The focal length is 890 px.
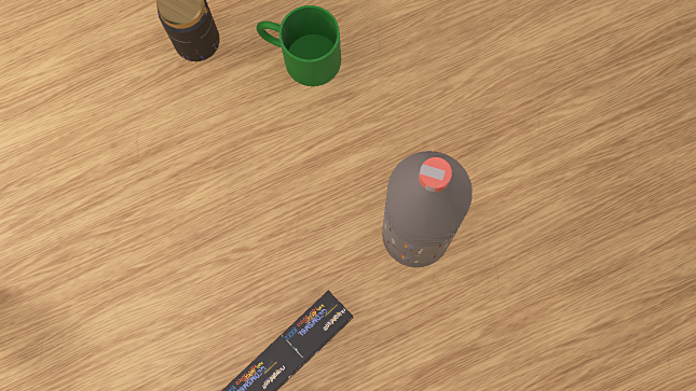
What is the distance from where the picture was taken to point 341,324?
108.1cm

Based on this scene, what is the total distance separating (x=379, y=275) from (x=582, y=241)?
264mm

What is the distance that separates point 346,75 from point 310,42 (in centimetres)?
6.7

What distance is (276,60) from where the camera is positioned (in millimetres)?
1201

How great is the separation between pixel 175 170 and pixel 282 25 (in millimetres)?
236

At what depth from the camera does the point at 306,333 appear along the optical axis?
1.080 metres

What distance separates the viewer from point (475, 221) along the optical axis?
3.761ft

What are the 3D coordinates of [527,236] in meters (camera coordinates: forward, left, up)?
(1.141, -0.230, -0.053)

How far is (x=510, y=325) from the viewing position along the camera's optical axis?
1115mm

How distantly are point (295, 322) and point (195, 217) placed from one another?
196mm

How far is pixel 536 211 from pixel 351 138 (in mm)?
260

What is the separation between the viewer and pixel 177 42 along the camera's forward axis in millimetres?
1140

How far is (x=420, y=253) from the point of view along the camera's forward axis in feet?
3.374

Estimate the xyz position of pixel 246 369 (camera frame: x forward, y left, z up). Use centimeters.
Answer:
(107.1, 12.2, -21.1)

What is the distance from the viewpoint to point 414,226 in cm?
90.4

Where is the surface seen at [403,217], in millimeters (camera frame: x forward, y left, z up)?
(904, -56, -22)

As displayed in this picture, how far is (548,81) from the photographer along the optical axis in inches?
46.78
